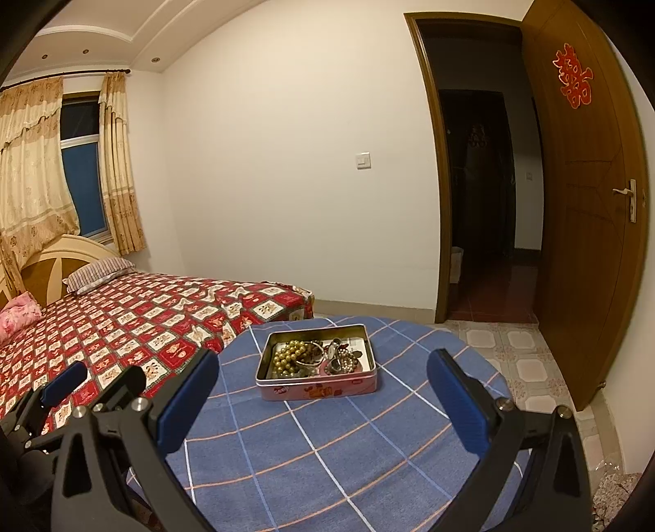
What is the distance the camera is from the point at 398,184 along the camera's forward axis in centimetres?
134.3

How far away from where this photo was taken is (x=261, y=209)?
1779 millimetres

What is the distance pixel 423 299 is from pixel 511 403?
5.278 feet

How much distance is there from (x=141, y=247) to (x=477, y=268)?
3.42 metres

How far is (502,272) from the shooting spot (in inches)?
85.26

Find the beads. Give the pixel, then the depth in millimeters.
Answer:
(289, 355), 448 millimeters

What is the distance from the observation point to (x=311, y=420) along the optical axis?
0.34 meters

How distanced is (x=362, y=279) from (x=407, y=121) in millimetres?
1057

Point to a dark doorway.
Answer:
(478, 197)

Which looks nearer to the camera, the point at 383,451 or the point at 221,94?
the point at 383,451

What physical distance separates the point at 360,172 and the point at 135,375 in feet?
4.97

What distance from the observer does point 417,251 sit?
4.754 ft

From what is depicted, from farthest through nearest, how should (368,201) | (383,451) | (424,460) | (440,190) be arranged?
(368,201), (440,190), (383,451), (424,460)

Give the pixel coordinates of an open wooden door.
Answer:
(581, 205)

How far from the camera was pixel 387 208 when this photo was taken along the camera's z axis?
1427 mm

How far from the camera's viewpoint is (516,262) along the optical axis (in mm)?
2375

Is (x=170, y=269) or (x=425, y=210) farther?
(x=170, y=269)

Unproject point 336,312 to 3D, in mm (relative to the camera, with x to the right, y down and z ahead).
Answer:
(120, 239, 1836)

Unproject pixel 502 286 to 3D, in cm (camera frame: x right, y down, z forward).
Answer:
(171.6, 6.3, 189.9)

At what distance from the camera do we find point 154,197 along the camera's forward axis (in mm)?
2012
